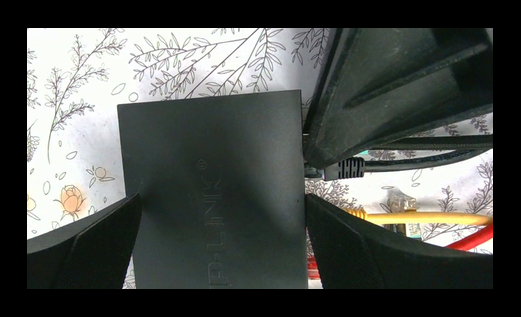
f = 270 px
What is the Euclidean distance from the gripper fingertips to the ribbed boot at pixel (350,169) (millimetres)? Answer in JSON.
{"estimate_mm": 71}
